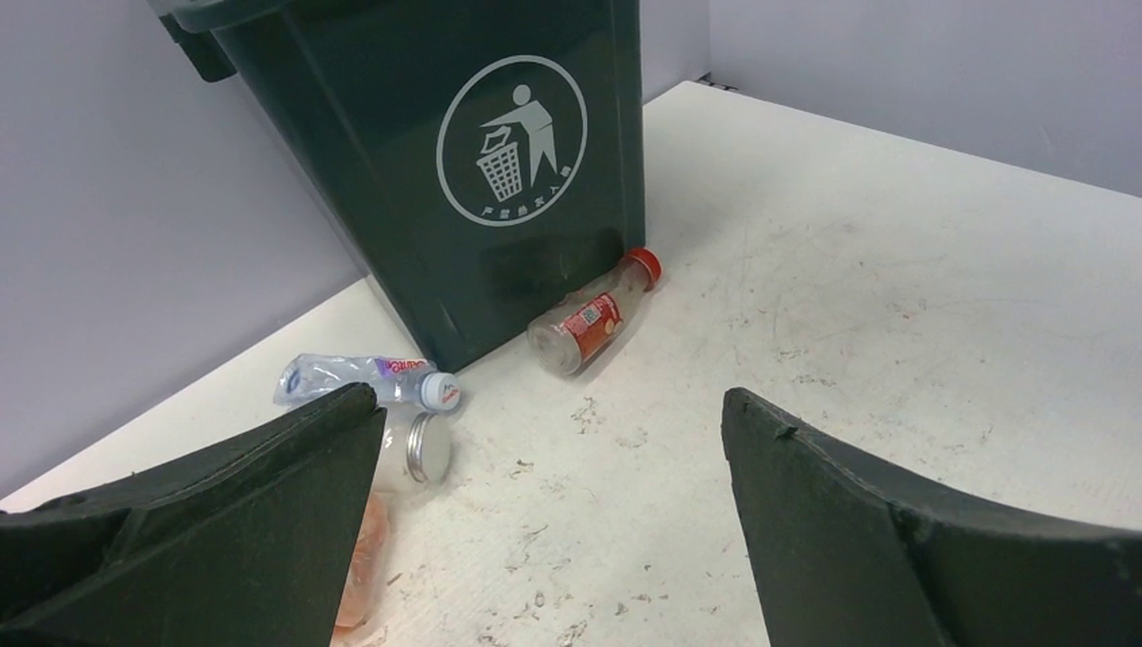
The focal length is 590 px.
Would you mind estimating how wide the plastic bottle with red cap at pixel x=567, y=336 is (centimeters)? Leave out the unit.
5.0

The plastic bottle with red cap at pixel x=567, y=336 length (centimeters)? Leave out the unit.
14.9

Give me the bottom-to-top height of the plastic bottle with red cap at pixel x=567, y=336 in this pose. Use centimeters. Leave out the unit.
5.9

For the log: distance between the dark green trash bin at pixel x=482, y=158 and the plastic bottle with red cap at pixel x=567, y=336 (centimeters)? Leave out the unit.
15.6

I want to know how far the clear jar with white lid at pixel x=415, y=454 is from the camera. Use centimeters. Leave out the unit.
43.2

